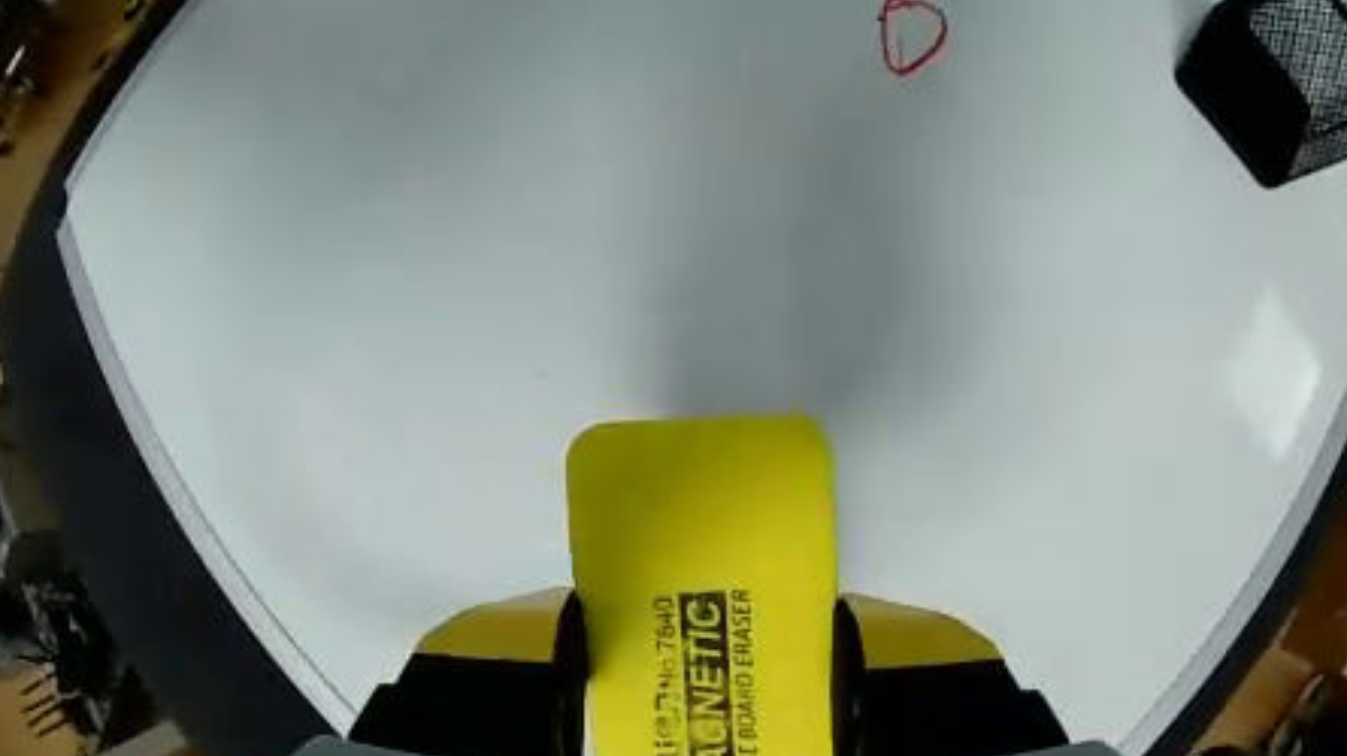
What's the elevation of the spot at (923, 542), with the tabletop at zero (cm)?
0.0 cm
